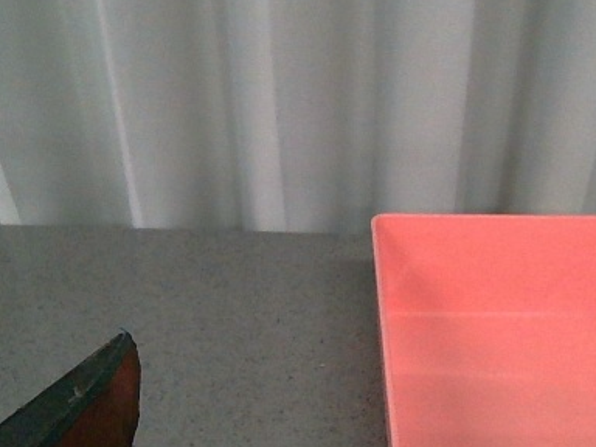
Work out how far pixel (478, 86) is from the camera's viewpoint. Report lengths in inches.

Around 24.7 in

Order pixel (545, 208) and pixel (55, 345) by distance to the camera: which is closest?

Pixel (55, 345)

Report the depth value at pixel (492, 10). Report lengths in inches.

Around 23.2 in

